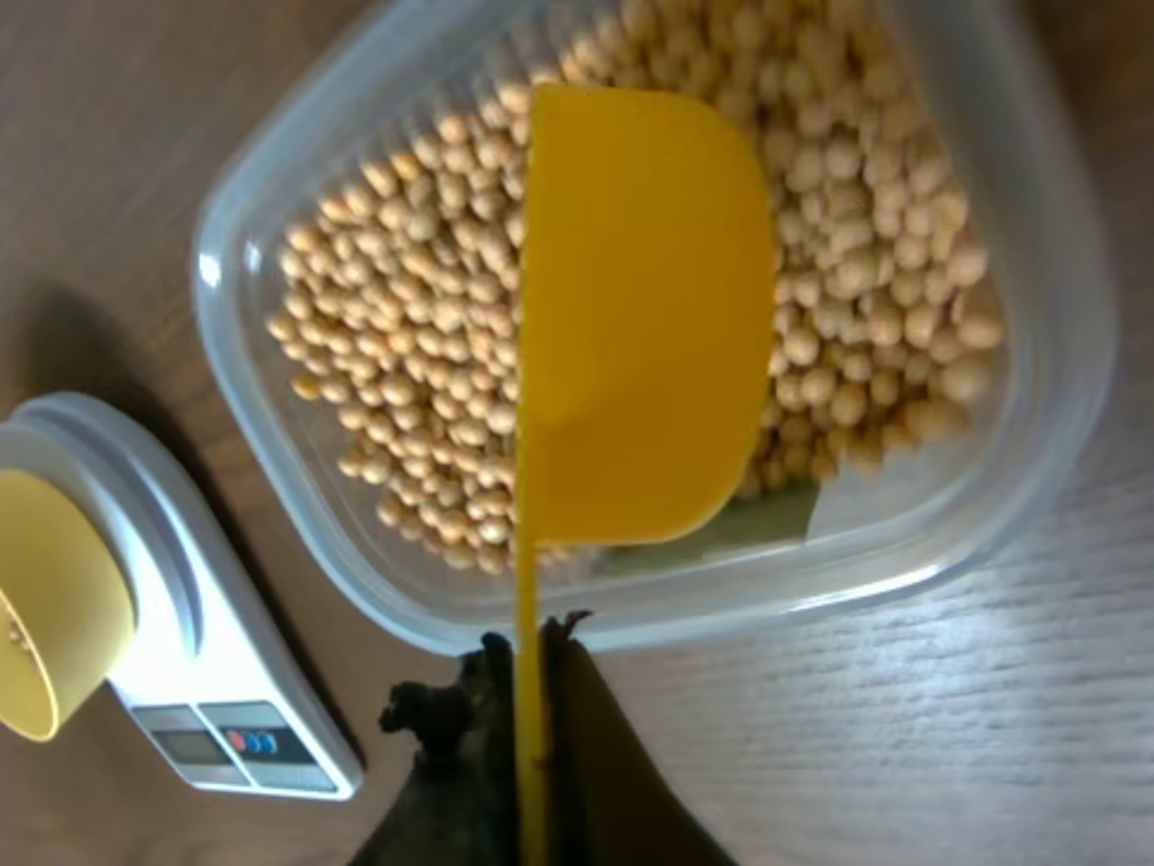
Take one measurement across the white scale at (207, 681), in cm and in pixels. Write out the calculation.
Actual size ≈ 21.8 cm
Edge pixels: (41, 397), (277, 794)
Size in pixels = sqrt((277 - 41)^2 + (794 - 397)^2) = 462 px
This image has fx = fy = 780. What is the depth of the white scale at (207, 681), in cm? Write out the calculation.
Depth = focal length * actual size / size in pixels = 780 * 21.8 / 462 = 36.8 cm
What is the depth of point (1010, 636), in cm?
18.2
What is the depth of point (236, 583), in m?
0.329
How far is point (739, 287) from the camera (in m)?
0.093
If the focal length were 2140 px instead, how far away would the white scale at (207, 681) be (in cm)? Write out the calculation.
Depth = focal length * actual size / size in pixels = 2140 * 21.8 / 462 = 101.0 cm
